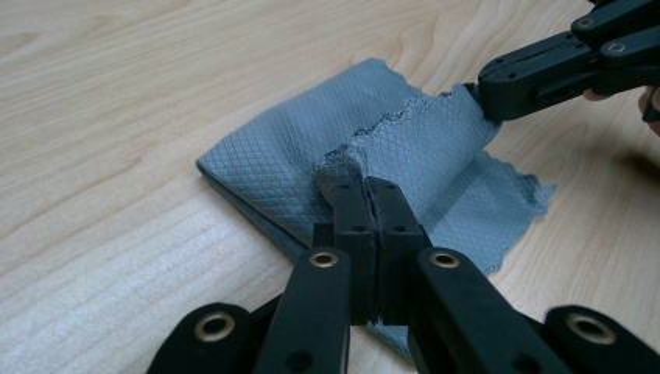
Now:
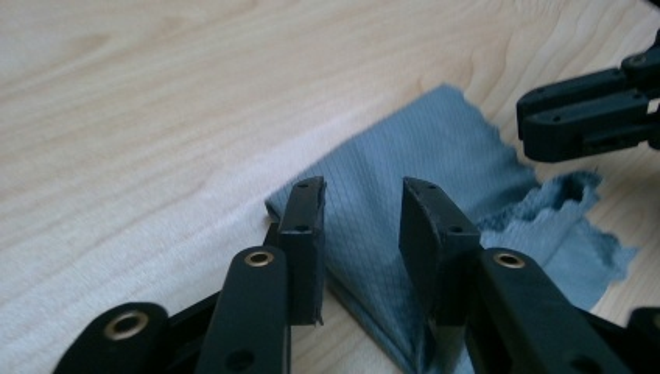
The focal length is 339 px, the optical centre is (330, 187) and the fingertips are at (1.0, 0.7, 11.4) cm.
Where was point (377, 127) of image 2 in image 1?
[305, 93]
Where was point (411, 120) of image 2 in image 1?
[336, 86]
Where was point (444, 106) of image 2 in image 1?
[369, 74]
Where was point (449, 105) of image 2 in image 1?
[373, 72]
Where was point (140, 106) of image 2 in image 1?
[72, 95]
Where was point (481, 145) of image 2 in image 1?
[405, 103]
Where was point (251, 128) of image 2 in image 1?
[186, 108]
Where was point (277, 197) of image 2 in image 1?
[209, 158]
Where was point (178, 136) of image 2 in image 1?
[112, 119]
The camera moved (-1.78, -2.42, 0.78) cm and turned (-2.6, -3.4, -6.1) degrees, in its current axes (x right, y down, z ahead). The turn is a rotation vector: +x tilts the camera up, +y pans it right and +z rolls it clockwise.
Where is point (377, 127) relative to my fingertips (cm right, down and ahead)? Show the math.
Match in image 1: (305, 93)
Lens distortion: small
Corrected for the turn = (305, 93) rotated by (2.6, 3.4, 6.1) degrees = (336, 75)
Parallax in y = 75 − 127 = -52 px
Pixels from centre = 75 − 187 = -112 px
Depth = (focal length × move down − pixels from centre × move ahead) ÷ parallax = (339 × (-2.42) − (-112) × 0.78) ÷ (-52) = (-820.38 − (-87.36)) ÷ (-52) = -733.02 ÷ (-52) = 14.1 cm
Right of the camera = (x − centre x) × depth ÷ focal length = (377 − 330) × 14.1 ÷ 339 = 2.0 cm
Down from the camera = (y − centre y) × depth ÷ focal length = (127 − 187) × 14.1 ÷ 339 = -2.5 cm
Offset = (right, down, depth) − fingertips = (2.0, -2.5, 14.1) − (1.0, 0.7, 11.4) = (1.0, -3.2, 2.7) cm
Would closing now pinch that exact spot? no
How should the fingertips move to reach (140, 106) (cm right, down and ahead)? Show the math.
Match in image 1: (72, 95)
Lens distortion: small
Corrected for the turn = (72, 95) rotated by (2.6, 3.4, 6.1) degrees = (110, 57)
Parallax in y = 57 − 106 = -49 px
Pixels from centre = 57 − 187 = -130 px
Depth = (focal length × move down − pixels from centre × move ahead) ÷ parallax = (339 × (-2.42) − (-130) × 0.78) ÷ (-49) = (-820.38 − (-101.4)) ÷ (-49) = -718.98 ÷ (-49) = 14.7 cm
Right of the camera = (x − centre x) × depth ÷ focal length = (140 − 330) × 14.7 ÷ 339 = -8.2 cm
Down from the camera = (y − centre y) × depth ÷ focal length = (106 − 187) × 14.7 ÷ 339 = -3.5 cm
Offset = (right, down, depth) − fingertips = (-8.2, -3.5, 14.7) − (1.0, 0.7, 11.4) = (-9.2, -4.2, 3.3) cm
Would closing now pinch that exact spot? no
